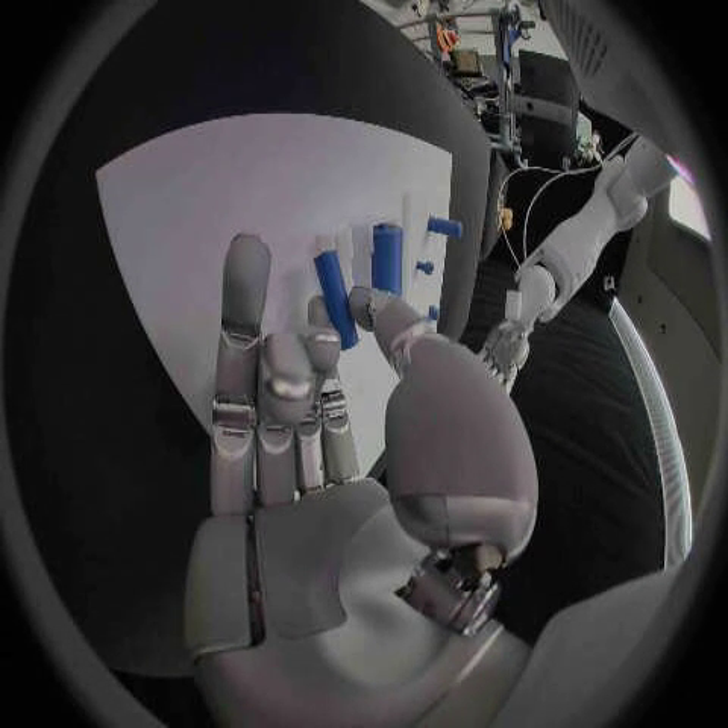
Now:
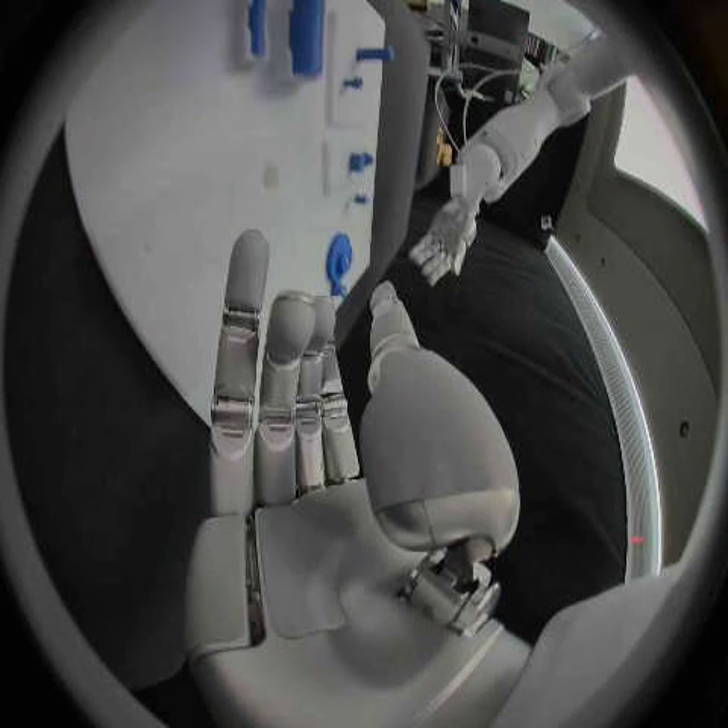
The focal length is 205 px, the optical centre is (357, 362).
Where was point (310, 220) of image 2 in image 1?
[384, 394]
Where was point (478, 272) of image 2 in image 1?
[539, 348]
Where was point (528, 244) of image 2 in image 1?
[592, 308]
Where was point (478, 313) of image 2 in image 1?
[536, 397]
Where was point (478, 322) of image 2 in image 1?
[535, 407]
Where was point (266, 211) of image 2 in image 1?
[353, 412]
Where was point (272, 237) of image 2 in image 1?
[356, 425]
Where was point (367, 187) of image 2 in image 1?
[434, 329]
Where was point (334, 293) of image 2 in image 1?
hidden
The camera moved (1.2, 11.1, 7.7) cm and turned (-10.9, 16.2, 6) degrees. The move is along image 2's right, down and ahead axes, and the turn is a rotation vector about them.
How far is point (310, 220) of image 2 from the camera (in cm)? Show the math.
In image 1: (384, 394)
Lens distortion: too large to triangulate
Estimated depth: about 20.8 cm
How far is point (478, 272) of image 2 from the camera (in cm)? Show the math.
In image 1: (539, 348)
Lens distortion: too large to triangulate
Estimated depth: about 144.2 cm
